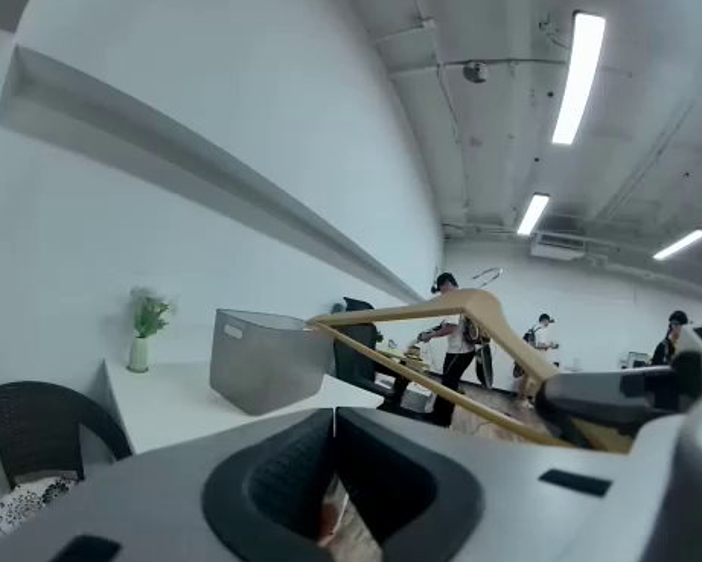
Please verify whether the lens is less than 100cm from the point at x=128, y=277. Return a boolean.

true

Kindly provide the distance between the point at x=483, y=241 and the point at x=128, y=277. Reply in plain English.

roughly 615cm

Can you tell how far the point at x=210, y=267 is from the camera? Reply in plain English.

I'd say 81cm.

